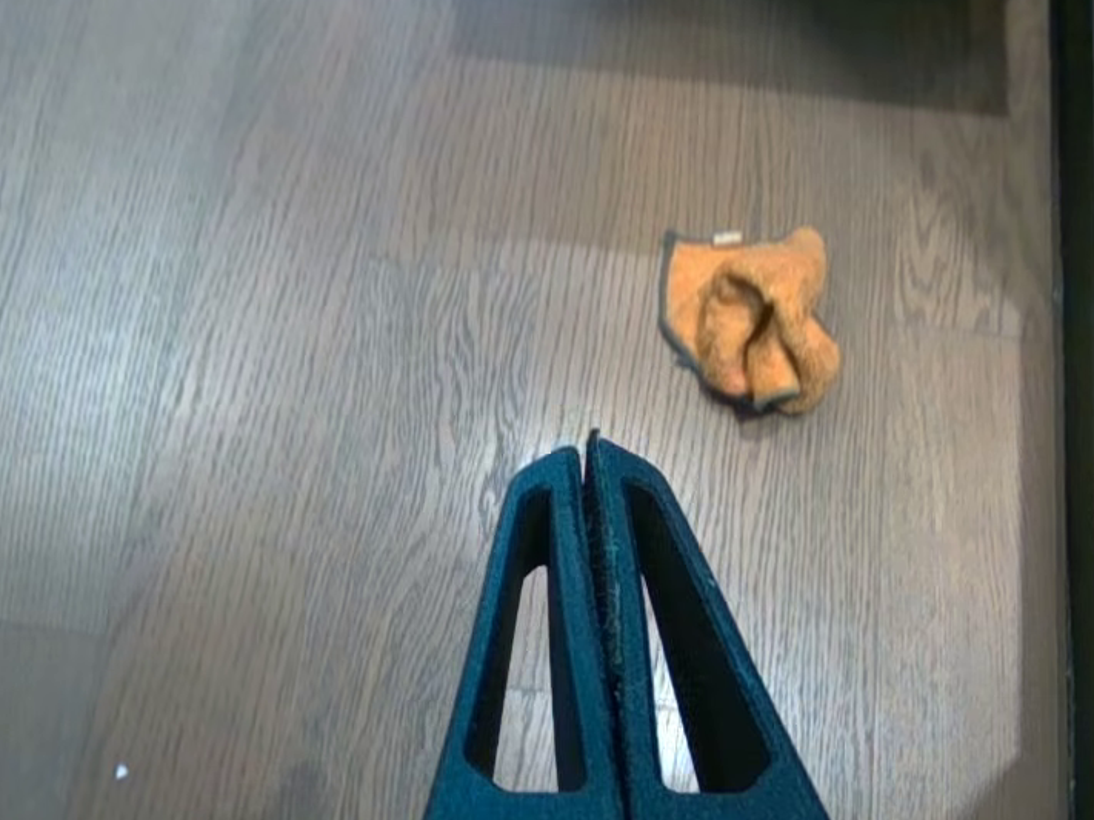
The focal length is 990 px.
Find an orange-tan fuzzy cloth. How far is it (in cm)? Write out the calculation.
Position in the image: (751, 340)
Edges: (745, 244), (753, 406)
Apparent size = sqrt((753 - 745)**2 + (406 - 244)**2) = 162 px
Actual size ~ 11.0 cm
Depth = focal length * actual size / apparent size = 990 * 11.0 / 162 = 67.2 cm
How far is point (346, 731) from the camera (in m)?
0.64
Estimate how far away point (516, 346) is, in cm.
71.3
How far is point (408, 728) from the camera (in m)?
0.64
